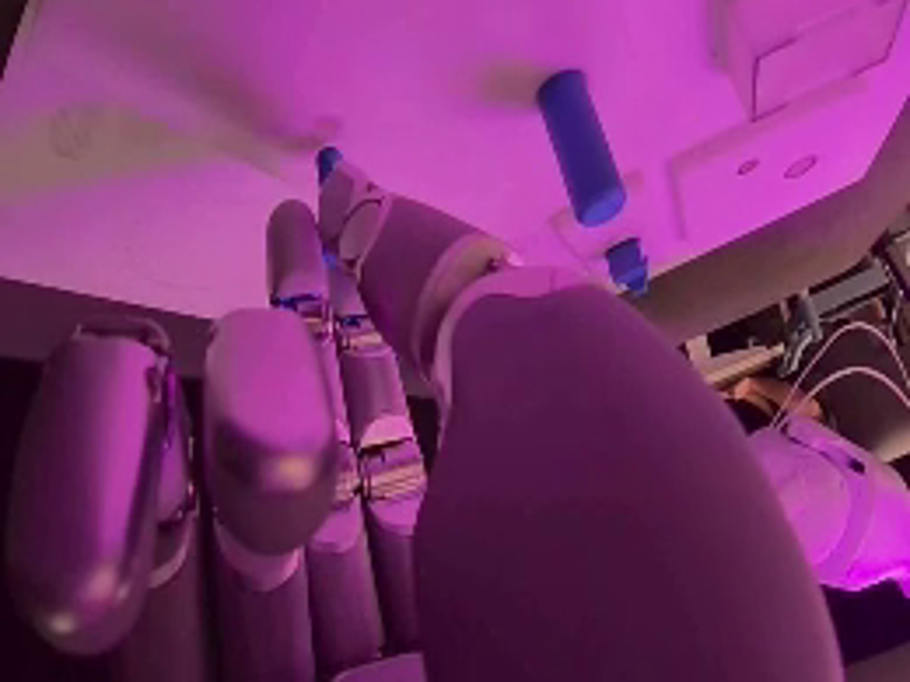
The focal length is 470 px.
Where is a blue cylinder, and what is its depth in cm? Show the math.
Position in the image: (565, 103)
Endpoints: (556, 73), (606, 222)
Size in pixels = sqrt((606 - 556)^2 + (222 - 73)^2) = 157 px
Real size: about 4.4 cm
Distance = focal length * real size / size in pixels = 470 * 4.4 / 157 = 13.2 cm
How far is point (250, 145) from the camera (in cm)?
13.3
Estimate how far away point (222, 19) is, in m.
0.094
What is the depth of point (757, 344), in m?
1.485
